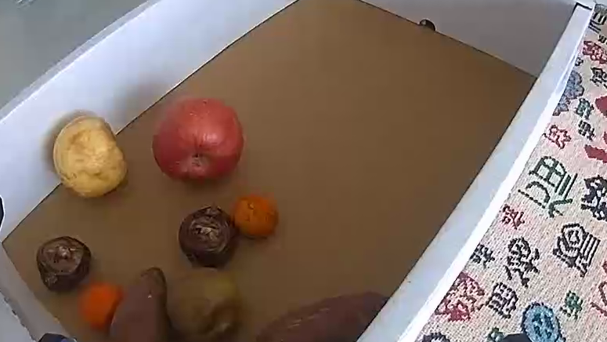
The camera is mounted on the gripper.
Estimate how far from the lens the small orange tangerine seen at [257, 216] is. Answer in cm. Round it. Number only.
33
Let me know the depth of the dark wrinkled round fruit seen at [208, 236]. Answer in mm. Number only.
321
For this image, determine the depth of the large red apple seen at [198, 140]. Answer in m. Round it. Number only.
0.33
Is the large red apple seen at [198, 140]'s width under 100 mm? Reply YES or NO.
YES
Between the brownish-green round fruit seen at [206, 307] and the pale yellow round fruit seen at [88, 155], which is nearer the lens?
brownish-green round fruit
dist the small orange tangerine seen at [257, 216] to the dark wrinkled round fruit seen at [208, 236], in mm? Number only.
36
